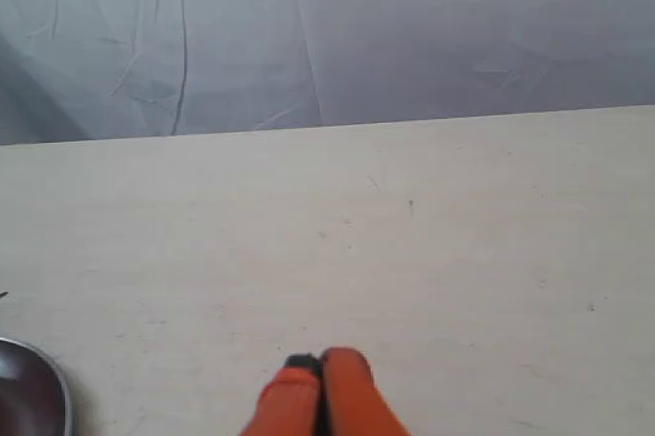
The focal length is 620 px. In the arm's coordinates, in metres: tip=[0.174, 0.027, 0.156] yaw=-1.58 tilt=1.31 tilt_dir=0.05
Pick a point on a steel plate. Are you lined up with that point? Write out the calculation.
Steel plate: pixel (43, 425)
Spot straight below the gripper: below the picture
Error right in the picture ≈ -0.200 m
Error up in the picture ≈ 0.155 m
Picture right, in the arm's axes = (cos(yaw), sin(yaw)) = (cos(-1.58), sin(-1.58)) = (-0.009, -1.000)
Picture up, in the arm's axes = (-sin(yaw), cos(yaw)) = (1.000, -0.009)
Move = error right × picture right + error up × picture up = -0.200 × (-0.009, -1.000) + 0.155 × (1.000, -0.009) = (0.157, 0.199) m
New position = tip + move = (0.174, 0.027) + (0.157, 0.199) = (0.331, 0.226) m
Distance to move = √(0.157² + 0.199²) = 0.253 m
Lined up (within 0.02 m)? 0.253 ≥ 0.02, so no
